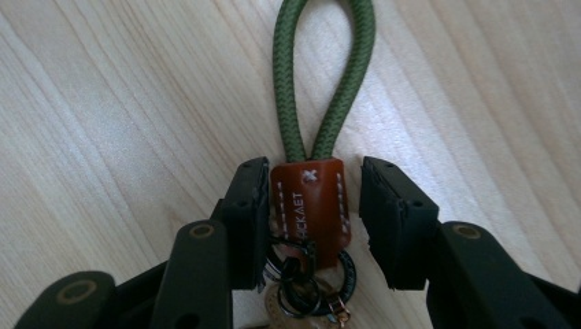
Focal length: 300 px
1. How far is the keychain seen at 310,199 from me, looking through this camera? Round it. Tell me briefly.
The keychain seen at 310,199 sits about 9cm away.
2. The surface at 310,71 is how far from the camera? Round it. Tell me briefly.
The depth is 11cm.
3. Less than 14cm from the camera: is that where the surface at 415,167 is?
yes
